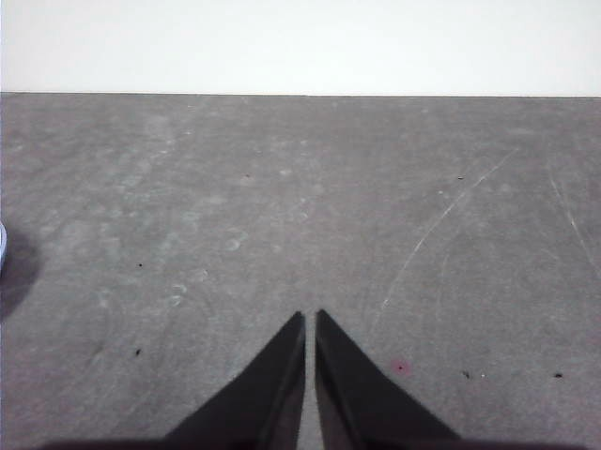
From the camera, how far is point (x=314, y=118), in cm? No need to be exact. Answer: Roughly 59 cm
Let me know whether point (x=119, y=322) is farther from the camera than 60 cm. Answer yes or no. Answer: No
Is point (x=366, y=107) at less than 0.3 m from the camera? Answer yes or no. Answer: No
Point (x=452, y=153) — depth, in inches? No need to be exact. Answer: Roughly 20 in
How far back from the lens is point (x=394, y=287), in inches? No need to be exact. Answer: Roughly 12 in
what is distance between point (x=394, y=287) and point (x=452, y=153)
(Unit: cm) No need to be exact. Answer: Roughly 25 cm
